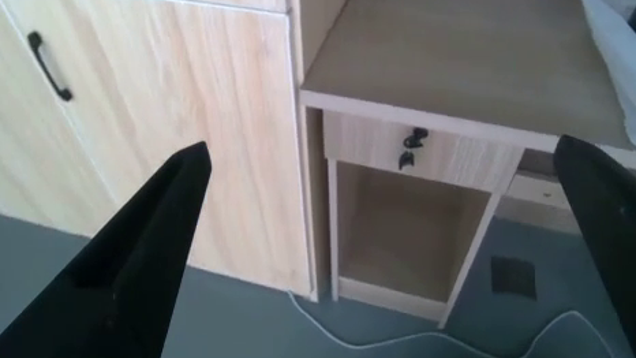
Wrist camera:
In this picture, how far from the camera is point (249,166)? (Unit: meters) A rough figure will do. About 0.72 m from the camera.
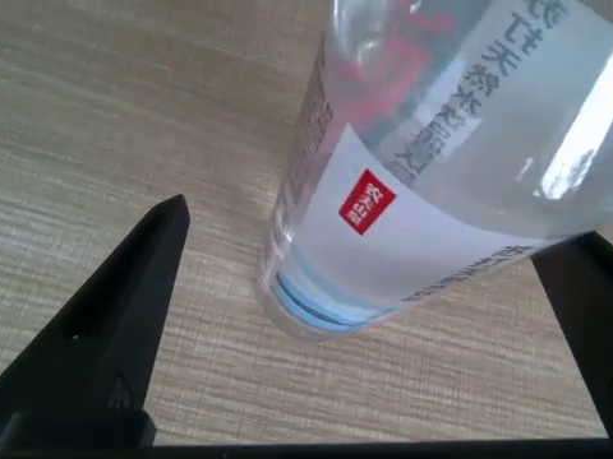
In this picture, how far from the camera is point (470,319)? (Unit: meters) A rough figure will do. About 0.21 m from the camera.
